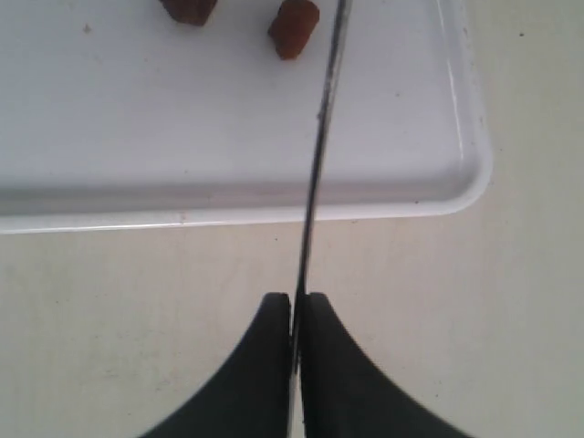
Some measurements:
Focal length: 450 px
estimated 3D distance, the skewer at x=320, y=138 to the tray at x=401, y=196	45mm
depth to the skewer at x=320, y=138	203mm
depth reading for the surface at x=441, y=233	208mm
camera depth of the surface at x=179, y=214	178mm
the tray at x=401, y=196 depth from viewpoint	203mm
